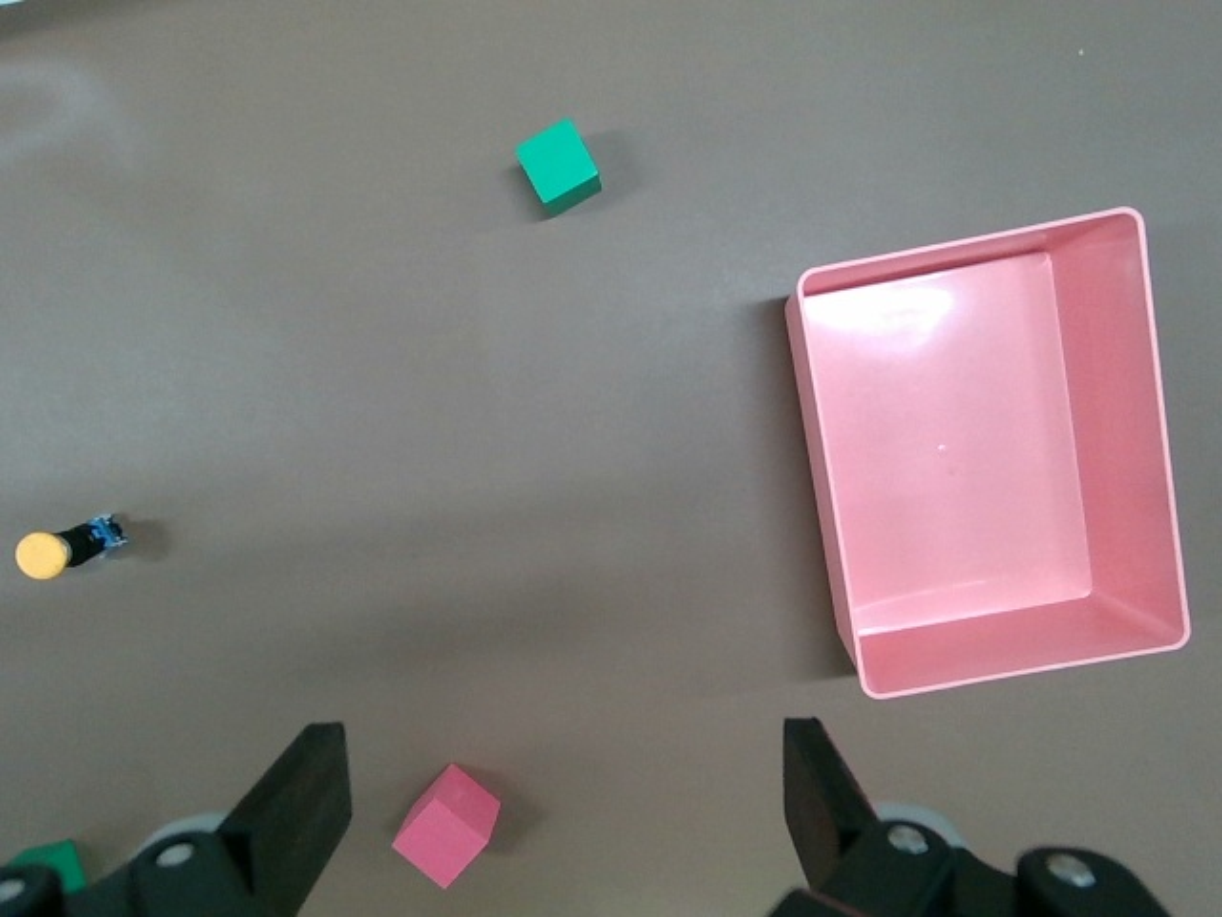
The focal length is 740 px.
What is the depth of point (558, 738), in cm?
66.7
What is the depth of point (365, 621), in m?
0.662
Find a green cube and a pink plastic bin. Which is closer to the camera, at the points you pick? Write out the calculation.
Green cube: at (558, 163), depth ≈ 56.0 cm
Pink plastic bin: at (982, 386), depth ≈ 61.7 cm
Compare the depths: 56.0 < 61.7
Closer: green cube
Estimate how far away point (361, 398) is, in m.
0.639
